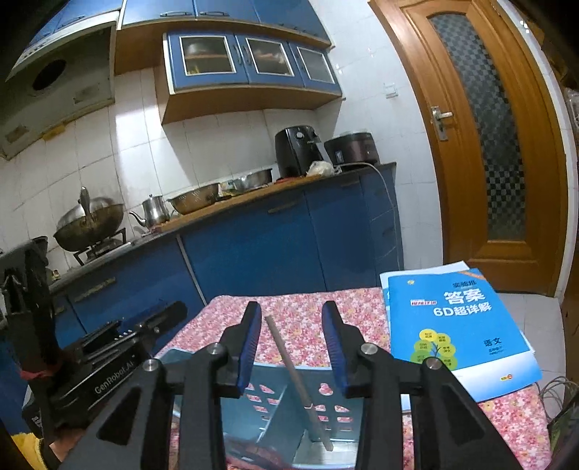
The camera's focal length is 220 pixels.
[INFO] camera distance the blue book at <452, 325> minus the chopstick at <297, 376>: 3.5 in
